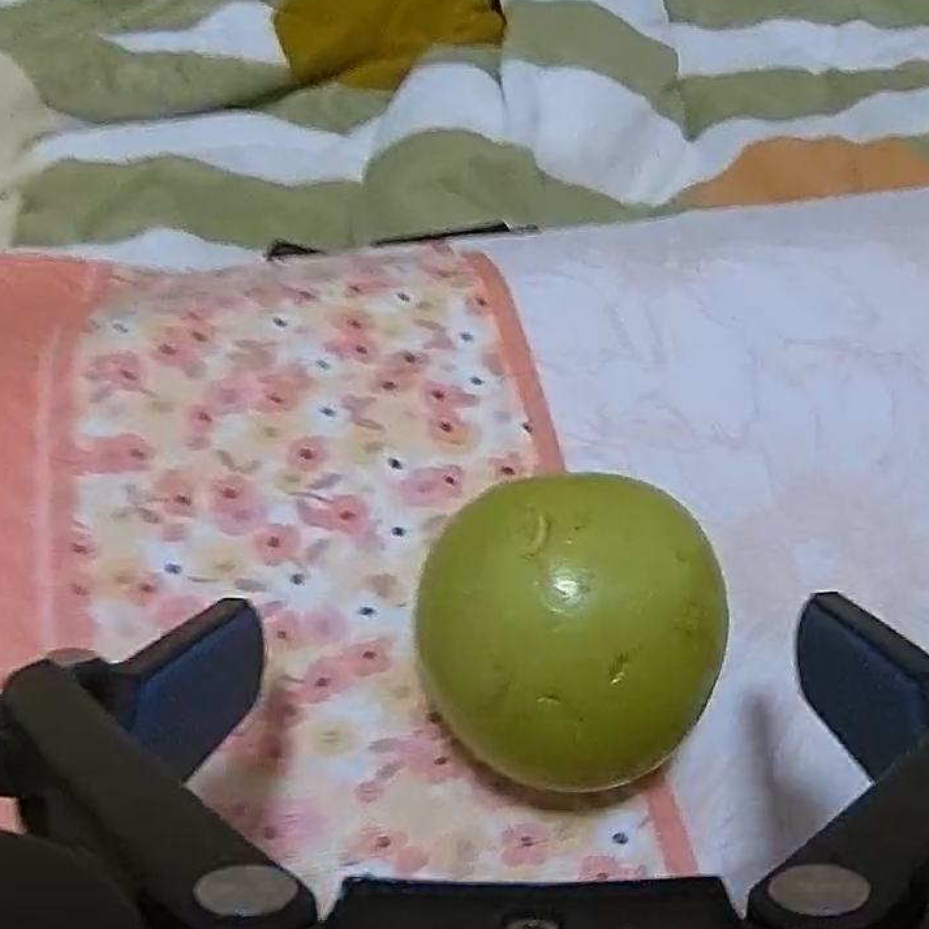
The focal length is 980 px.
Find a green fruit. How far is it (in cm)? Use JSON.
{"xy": [568, 614], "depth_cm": 14.9}
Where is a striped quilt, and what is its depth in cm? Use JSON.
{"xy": [155, 3], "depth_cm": 59.0}
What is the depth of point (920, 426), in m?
0.237
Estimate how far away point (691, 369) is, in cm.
23.9
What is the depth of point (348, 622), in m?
0.189
